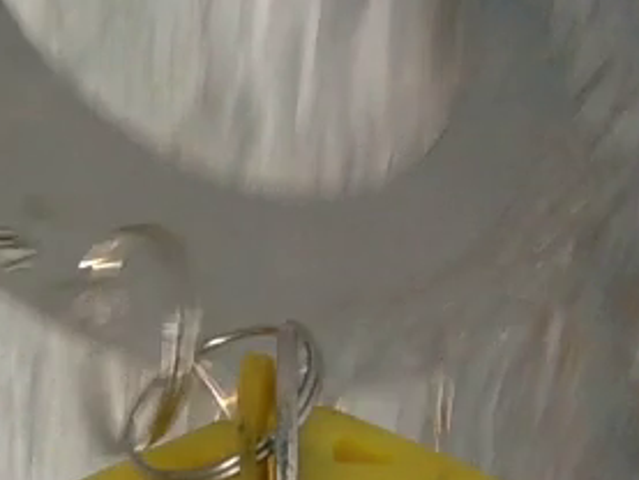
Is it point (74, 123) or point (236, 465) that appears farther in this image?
point (74, 123)

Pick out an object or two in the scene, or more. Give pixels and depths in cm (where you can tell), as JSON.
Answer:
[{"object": "keyring", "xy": [192, 435]}, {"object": "thin yellow key", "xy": [259, 402], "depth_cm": 8.7}]

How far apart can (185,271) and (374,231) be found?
39 millimetres

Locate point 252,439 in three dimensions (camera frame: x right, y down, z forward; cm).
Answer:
(-0.6, 1.8, 8.4)

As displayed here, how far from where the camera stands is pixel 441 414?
187 mm

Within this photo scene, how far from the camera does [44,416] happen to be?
16.5 centimetres

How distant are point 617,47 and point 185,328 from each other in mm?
111

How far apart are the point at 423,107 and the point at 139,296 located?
6.9 centimetres

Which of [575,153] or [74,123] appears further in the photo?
[575,153]

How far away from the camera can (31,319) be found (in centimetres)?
16.3

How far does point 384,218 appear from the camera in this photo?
18.1 cm

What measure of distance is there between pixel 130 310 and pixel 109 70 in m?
0.04

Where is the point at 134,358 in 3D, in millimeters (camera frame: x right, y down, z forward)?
(-34, 21, 166)

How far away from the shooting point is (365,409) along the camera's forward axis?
0.598ft

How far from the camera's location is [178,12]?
169 mm

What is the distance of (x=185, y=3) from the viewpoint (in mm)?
169

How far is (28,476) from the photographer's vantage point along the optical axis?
0.540ft

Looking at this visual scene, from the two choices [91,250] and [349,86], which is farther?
[349,86]
